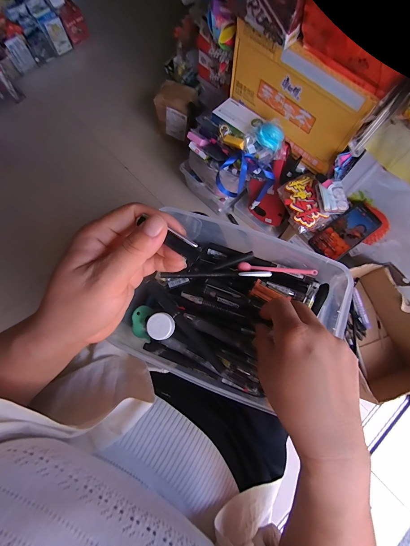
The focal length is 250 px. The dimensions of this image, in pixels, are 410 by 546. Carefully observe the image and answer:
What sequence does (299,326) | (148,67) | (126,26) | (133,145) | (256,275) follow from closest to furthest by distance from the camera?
(299,326)
(256,275)
(133,145)
(126,26)
(148,67)

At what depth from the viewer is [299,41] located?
0.478 meters

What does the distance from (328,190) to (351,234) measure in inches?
4.63

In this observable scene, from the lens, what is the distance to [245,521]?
0.262 meters

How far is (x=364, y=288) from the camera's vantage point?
0.784m

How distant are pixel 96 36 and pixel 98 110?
298 mm

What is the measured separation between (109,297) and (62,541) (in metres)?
0.135

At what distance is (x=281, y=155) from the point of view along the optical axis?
631 millimetres

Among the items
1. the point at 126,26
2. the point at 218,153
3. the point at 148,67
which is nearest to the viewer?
the point at 218,153

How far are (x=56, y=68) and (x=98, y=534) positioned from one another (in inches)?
57.56

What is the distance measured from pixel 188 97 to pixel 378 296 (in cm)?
84.8

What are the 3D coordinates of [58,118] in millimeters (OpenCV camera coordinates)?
(-669, -703, 1149)

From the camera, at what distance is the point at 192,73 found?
31.36 inches

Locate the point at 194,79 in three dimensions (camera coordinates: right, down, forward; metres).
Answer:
(-0.035, -0.621, 0.808)

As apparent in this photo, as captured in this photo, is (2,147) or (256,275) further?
(2,147)

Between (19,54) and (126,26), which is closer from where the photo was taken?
(19,54)

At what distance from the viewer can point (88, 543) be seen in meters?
0.143

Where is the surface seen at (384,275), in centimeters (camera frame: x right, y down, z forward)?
(49.0, 0.6, 68.8)

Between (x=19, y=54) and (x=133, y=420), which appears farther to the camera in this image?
(x=19, y=54)

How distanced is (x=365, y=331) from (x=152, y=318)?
71.6 cm

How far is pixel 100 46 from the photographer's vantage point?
112.9 centimetres

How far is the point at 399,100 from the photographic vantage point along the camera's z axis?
420mm

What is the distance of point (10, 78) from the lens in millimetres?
942
